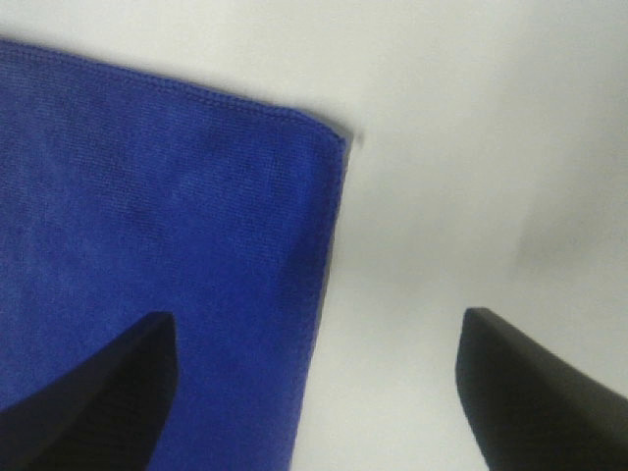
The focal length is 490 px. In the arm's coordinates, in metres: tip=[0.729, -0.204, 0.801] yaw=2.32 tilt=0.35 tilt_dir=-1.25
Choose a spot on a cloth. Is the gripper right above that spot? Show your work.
Cloth: pixel (155, 193)
Where the gripper would land: (360, 274)
Error right in the picture: about -0.078 m
Error up in the picture: about 0.025 m
Picture right, in the arm's axes = (cos(yaw), sin(yaw)) = (cos(2.32), sin(2.32)) = (-0.681, 0.732)
Picture up, in the arm's axes = (-sin(yaw), cos(yaw)) = (-0.732, -0.681)
Move = error right * picture right + error up * picture up = -0.078 * (-0.681, 0.732) + 0.025 * (-0.732, -0.681) = (0.035, -0.074) m
Goal = tip + move = (0.729, -0.204) + (0.035, -0.074) = (0.764, -0.278) m
Length of the move = sqrt(0.035^2 + (-0.074)^2) = 0.082 m
Lined up (within 0.02 m)? 0.082 >= 0.02, so no
